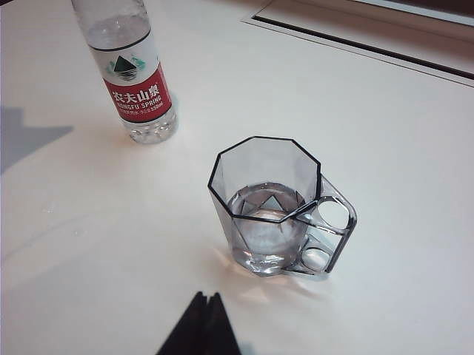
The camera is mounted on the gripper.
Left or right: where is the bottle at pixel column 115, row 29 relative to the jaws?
left
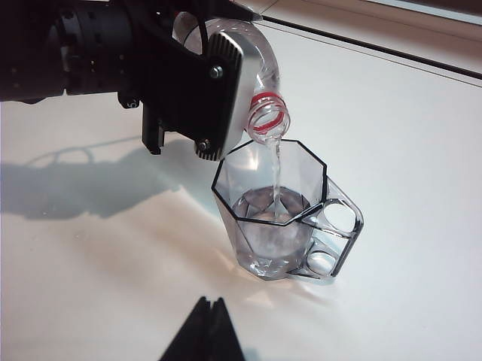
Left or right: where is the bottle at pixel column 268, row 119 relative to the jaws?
right
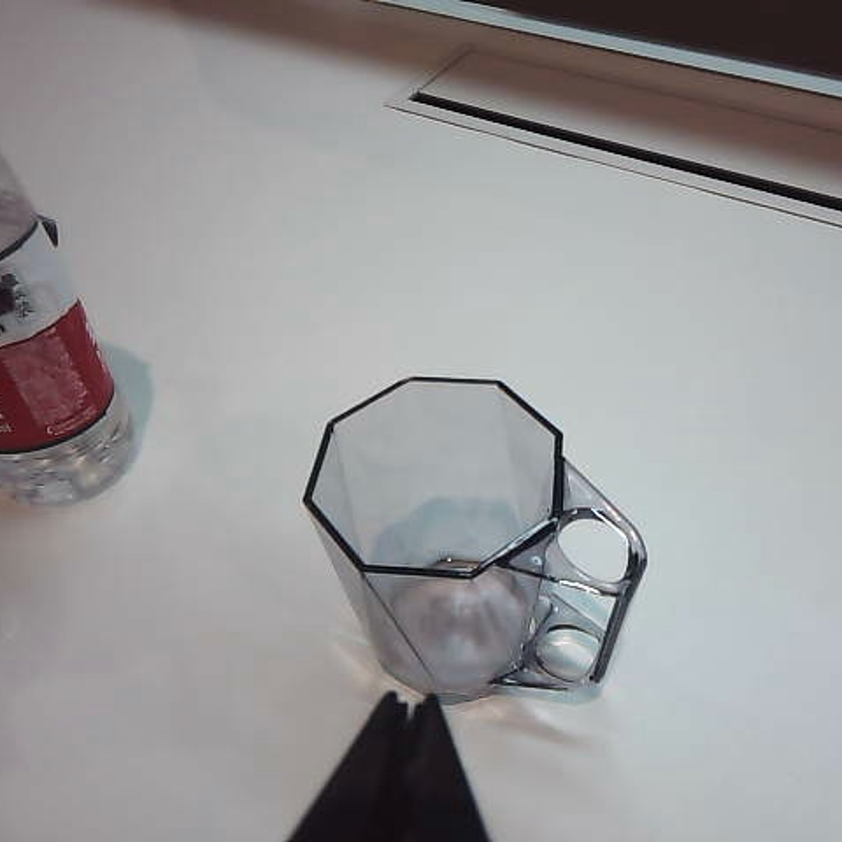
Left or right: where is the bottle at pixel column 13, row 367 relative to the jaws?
left
